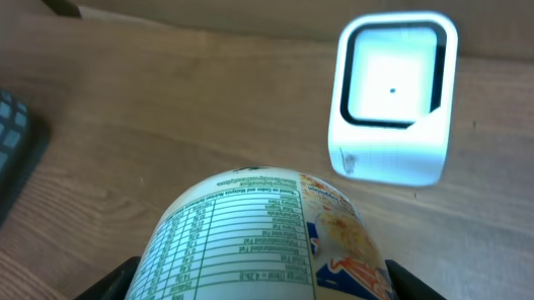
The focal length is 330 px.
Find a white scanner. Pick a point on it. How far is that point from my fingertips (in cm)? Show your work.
Where the fingertips would meet: pixel (266, 276), depth ≈ 9.5 cm
White scanner: pixel (397, 46), depth ≈ 25.4 cm
Forward = object depth − fingertip depth = 25.4 − 9.5 = 15.9 cm
Right of the fingertips ≈ 10.1 cm
Down from the fingertips ≈ -12.0 cm
Distance = √(forward² + right² + down²) = √(15.9² + 10.1² + (-12.0)²) = 22.3 cm
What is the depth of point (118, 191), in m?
0.403
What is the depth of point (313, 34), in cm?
39.8
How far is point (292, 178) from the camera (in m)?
0.088
